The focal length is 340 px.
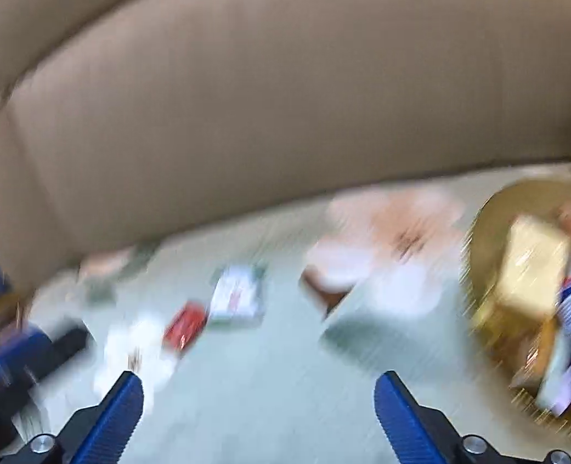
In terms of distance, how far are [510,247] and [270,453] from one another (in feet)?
0.934

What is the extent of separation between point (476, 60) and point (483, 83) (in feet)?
0.103

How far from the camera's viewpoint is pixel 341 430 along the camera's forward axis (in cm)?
27.1

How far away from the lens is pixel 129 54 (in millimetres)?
345

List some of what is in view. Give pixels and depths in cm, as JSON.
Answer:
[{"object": "gold plate", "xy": [490, 221], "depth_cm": 30.4}]

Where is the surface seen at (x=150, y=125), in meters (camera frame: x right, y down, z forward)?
(-0.166, -0.139, 0.390)

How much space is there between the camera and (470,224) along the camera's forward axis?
383 millimetres

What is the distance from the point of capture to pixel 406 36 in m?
0.326

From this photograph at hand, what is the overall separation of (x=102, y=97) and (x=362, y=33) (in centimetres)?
32.1

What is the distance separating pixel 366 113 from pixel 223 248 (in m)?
0.257

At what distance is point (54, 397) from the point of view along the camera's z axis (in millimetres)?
365

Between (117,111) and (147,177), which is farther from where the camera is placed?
(147,177)

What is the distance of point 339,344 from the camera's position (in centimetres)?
33.0

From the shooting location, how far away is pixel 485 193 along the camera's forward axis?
15.99 inches

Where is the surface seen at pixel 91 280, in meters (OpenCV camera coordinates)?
(-0.327, 0.073, 0.505)

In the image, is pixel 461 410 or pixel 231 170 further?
pixel 231 170

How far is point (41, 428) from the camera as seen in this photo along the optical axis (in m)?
0.332

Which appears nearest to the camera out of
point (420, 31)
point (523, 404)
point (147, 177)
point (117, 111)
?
point (523, 404)
